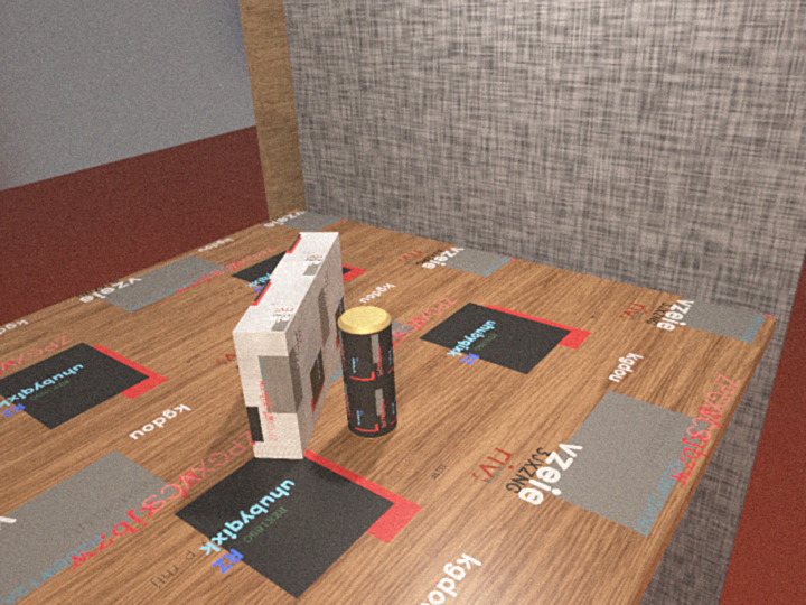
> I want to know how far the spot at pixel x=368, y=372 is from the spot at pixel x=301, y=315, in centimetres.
8.8 centimeters
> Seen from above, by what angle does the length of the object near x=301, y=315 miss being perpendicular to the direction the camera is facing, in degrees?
84 degrees
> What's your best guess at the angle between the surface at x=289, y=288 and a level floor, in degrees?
0 degrees
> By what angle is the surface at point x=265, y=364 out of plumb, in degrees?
0 degrees
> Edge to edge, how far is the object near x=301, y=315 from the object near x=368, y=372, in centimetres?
3.7 centimeters
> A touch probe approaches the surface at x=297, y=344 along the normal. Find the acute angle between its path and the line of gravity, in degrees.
90 degrees
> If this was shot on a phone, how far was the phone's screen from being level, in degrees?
63 degrees
